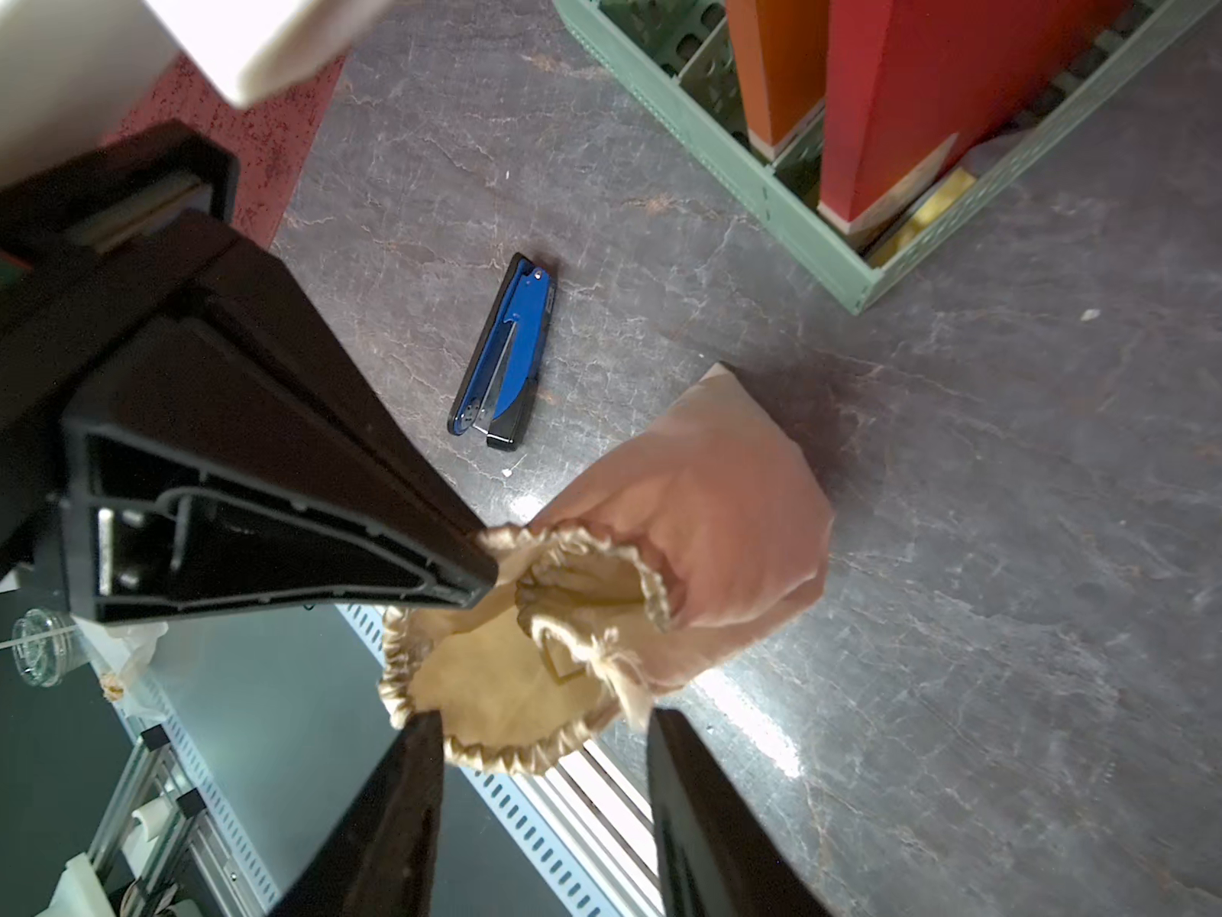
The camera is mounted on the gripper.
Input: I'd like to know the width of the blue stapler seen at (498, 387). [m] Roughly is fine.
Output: About 0.05 m
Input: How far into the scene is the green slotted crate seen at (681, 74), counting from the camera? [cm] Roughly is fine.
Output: About 31 cm
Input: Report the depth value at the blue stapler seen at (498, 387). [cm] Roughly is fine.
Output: About 44 cm
